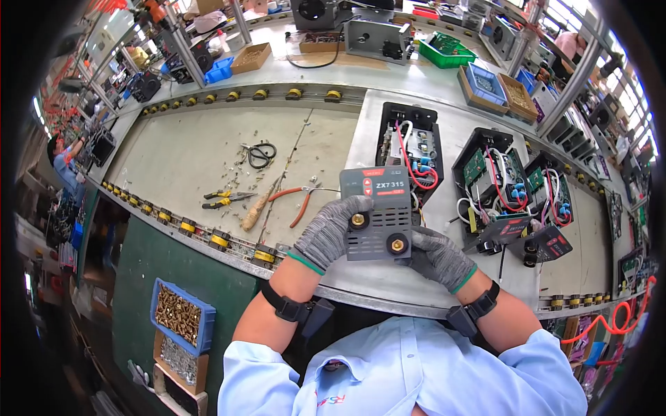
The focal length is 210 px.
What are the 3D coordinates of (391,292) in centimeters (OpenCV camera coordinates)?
(10.3, 17.1, 40.4)

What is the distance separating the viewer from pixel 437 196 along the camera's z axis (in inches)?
18.35

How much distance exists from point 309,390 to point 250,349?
0.358 ft

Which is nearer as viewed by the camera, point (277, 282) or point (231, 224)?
point (277, 282)

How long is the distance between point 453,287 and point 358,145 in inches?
16.00

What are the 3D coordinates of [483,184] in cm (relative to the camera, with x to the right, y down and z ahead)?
(29.4, -4.9, 36.4)

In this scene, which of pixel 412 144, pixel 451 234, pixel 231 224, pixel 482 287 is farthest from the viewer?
pixel 231 224

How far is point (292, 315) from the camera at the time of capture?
0.294 metres

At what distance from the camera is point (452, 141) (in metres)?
0.530

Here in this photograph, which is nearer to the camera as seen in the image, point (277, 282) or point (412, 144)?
point (277, 282)

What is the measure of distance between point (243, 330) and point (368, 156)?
476 mm

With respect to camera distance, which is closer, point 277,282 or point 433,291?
point 277,282

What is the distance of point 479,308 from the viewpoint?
0.914 feet

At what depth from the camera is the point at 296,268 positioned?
30.5cm

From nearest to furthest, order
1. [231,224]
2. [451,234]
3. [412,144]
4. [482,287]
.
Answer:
[482,287] < [412,144] < [451,234] < [231,224]

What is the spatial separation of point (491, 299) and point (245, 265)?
493 millimetres

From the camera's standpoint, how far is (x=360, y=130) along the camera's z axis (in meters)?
0.559

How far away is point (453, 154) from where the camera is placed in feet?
1.695

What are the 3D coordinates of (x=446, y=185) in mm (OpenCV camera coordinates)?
(260, -56, 475)

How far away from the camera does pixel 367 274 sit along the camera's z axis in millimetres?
413

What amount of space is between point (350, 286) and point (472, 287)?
0.781 feet

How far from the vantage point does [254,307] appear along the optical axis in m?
0.296

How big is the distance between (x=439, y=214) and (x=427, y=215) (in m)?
0.030
